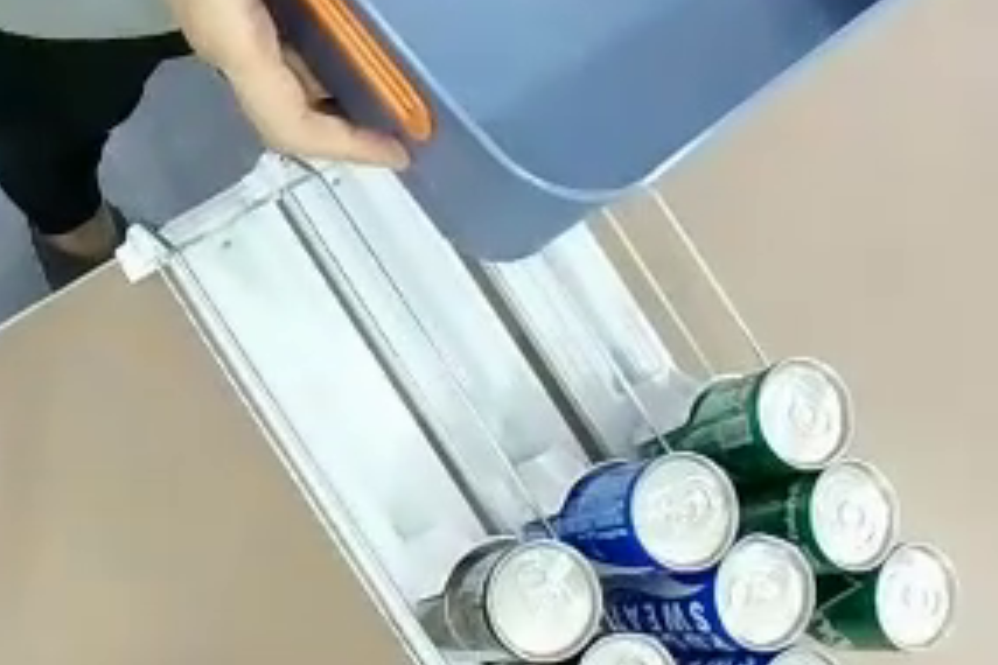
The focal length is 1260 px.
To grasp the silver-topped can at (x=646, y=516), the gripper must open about 4.5 centimetres.
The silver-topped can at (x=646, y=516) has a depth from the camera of 52.3 centimetres.
